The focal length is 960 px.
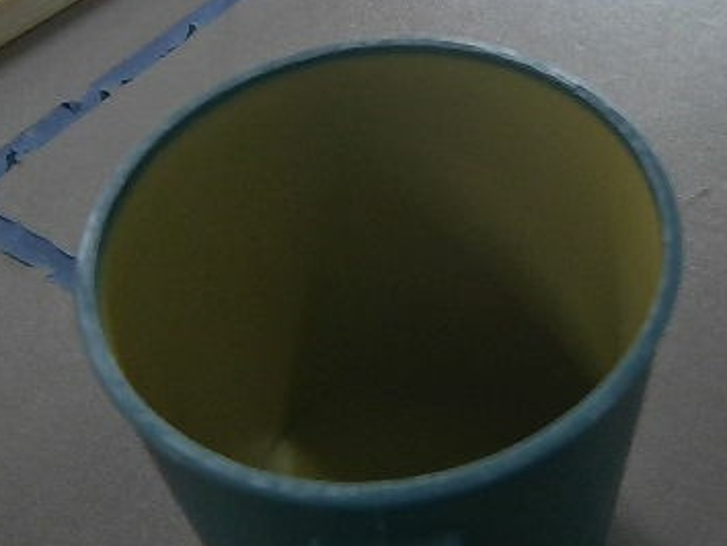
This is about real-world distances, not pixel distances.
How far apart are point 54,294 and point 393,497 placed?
17.3 cm

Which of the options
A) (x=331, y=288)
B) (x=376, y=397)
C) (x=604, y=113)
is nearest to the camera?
(x=604, y=113)

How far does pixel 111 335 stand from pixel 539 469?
60mm

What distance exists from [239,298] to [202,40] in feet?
0.568

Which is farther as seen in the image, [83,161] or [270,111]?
[83,161]

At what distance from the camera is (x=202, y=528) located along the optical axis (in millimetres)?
136

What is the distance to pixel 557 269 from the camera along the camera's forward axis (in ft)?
0.577

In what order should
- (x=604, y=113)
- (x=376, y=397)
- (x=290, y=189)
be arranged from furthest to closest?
1. (x=376, y=397)
2. (x=290, y=189)
3. (x=604, y=113)

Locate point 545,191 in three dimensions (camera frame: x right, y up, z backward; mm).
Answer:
(32, 14, -166)

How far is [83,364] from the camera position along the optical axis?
242mm

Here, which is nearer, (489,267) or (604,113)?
(604,113)

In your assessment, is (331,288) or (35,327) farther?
(35,327)

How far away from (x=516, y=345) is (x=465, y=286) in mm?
18

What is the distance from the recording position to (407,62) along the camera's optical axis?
0.159 metres

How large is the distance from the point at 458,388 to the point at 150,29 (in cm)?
18.7

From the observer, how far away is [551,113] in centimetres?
15.3

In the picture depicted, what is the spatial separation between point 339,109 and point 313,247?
30mm

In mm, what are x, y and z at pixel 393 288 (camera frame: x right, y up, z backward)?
(6, -3, -195)

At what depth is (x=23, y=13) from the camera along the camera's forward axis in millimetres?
332

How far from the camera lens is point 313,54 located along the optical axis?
157 mm

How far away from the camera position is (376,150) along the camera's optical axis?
17.1cm

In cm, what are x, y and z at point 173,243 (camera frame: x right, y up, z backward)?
(-3.0, 0.5, -15.5)

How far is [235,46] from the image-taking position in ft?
1.054
